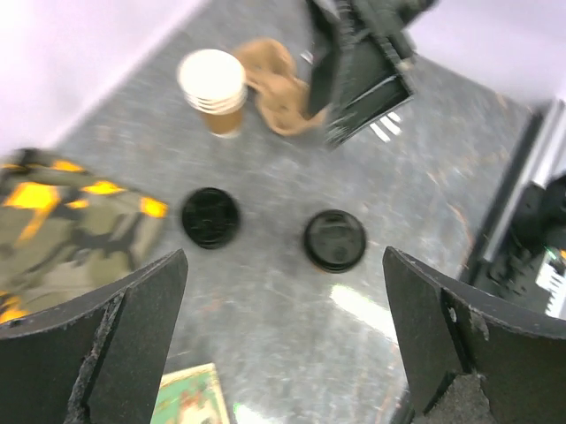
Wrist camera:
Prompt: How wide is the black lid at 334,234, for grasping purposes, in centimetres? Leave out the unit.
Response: 8

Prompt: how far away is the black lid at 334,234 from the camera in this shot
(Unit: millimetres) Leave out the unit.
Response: 460

